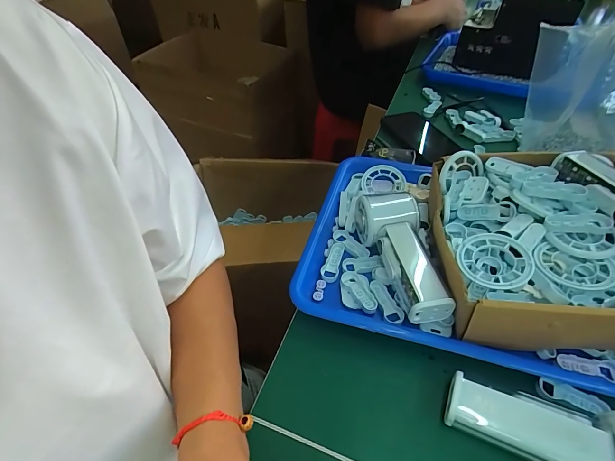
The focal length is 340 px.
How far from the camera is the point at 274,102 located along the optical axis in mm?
1223

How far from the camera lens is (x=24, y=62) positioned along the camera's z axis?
0.140m

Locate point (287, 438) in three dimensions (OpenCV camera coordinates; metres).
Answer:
(-0.016, 0.166, 0.269)

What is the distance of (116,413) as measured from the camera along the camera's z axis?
0.658ft

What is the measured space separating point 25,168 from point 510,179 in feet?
1.229

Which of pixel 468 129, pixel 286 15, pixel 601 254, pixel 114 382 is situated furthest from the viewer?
pixel 286 15

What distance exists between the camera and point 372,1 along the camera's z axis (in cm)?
68.9

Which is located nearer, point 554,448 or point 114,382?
point 114,382

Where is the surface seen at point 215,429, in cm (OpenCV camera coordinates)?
(-5.8, 12.6, 21.4)

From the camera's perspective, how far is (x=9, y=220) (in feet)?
0.479

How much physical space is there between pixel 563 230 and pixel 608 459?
169 millimetres

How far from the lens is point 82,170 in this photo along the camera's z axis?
0.163m

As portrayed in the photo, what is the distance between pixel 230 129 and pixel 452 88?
2.457ft

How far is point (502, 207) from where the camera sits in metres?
0.321

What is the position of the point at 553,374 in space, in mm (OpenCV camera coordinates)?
(196, 115, 268)

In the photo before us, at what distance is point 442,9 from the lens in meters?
0.709

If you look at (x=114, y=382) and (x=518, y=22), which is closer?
(x=114, y=382)

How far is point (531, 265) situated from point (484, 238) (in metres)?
0.042

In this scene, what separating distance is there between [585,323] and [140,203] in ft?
1.026

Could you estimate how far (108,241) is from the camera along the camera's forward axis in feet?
0.598

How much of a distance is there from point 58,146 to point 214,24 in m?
1.318

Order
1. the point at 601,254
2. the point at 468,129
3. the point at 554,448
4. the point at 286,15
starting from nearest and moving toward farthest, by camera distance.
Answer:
the point at 554,448 < the point at 601,254 < the point at 468,129 < the point at 286,15

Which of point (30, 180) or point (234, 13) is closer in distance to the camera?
point (30, 180)
